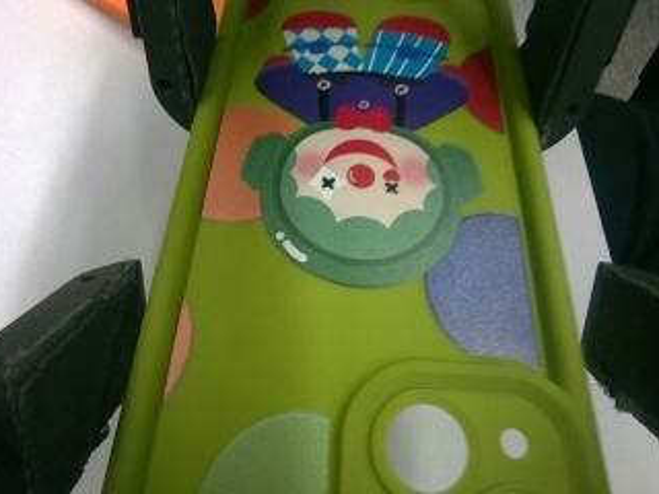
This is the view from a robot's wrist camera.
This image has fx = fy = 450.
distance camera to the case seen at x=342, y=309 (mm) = 80
